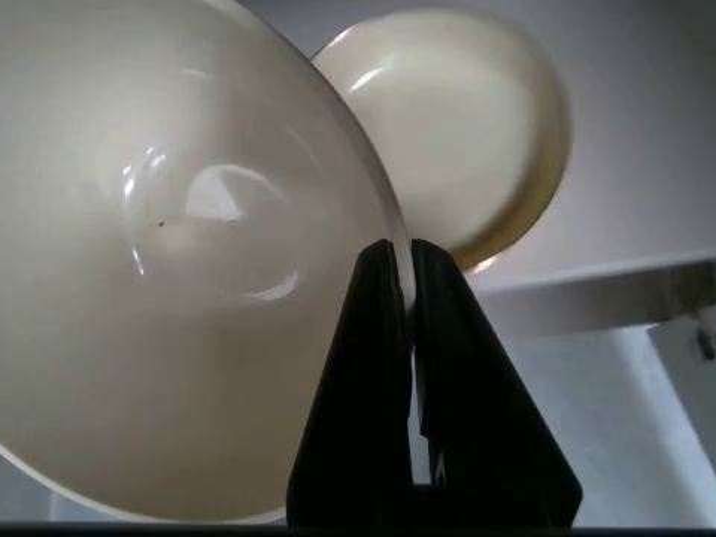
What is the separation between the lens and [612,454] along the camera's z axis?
0.524m

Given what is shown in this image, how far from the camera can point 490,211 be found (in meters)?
0.229

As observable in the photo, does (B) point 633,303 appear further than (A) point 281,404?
Yes

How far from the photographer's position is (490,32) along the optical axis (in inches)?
9.81

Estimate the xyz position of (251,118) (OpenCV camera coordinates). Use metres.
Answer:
(-0.032, -0.045, 0.147)

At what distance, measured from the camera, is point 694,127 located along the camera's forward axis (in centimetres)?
21.1

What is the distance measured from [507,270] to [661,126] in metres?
0.094

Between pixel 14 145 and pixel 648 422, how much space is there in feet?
1.953

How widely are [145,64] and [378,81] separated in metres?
0.145

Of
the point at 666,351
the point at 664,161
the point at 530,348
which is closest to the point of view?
the point at 664,161

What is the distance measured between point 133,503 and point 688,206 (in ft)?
0.763

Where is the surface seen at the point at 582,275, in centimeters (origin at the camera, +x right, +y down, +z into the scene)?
(9.7, 0.3, 21.0)

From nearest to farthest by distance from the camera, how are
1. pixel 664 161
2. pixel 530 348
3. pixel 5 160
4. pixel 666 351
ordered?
pixel 5 160, pixel 664 161, pixel 666 351, pixel 530 348

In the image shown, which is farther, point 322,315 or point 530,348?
point 530,348

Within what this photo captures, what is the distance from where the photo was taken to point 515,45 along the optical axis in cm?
24.4

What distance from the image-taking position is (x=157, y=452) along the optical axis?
5.96 inches

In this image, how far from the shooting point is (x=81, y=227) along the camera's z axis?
0.164 meters

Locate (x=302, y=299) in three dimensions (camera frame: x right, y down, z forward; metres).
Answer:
(-0.018, 0.010, 0.160)

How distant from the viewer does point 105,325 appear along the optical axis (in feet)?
0.548

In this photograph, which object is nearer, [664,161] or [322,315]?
[322,315]

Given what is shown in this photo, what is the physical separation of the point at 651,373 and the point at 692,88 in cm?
41.1

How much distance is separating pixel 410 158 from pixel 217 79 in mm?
124

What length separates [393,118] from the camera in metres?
0.252
